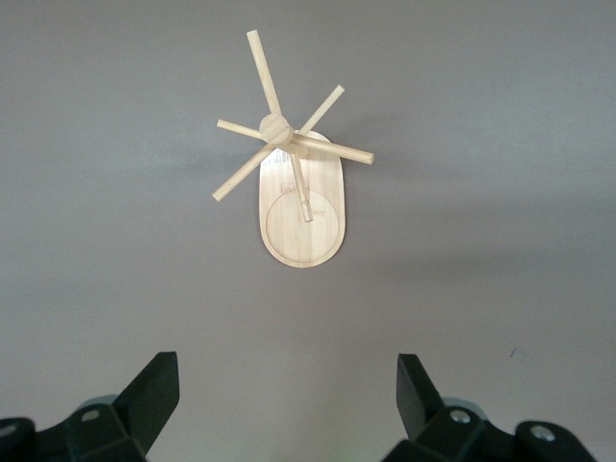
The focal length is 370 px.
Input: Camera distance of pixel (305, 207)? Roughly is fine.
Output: About 45 cm
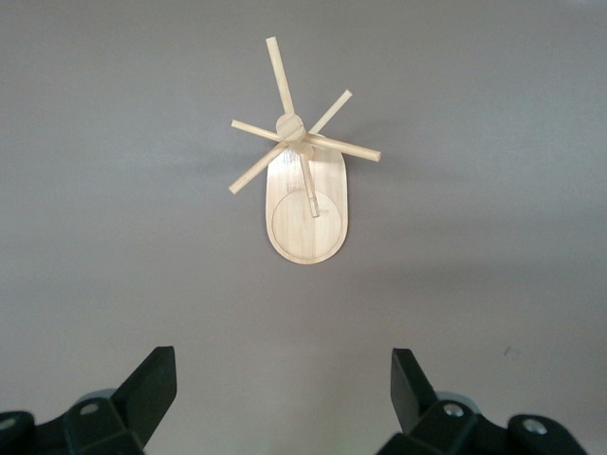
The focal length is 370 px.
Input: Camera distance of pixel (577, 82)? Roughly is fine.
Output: About 59 cm
